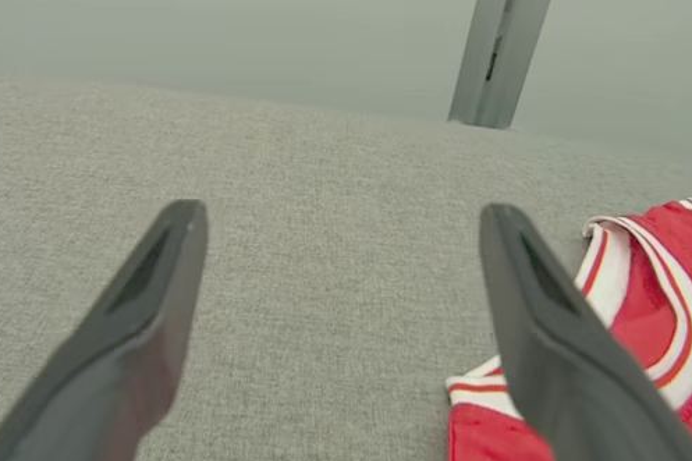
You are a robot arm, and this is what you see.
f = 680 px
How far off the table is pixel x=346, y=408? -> About 0.000 metres.
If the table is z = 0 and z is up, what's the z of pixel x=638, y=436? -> About 0.146 metres.
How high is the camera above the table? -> About 0.200 metres.
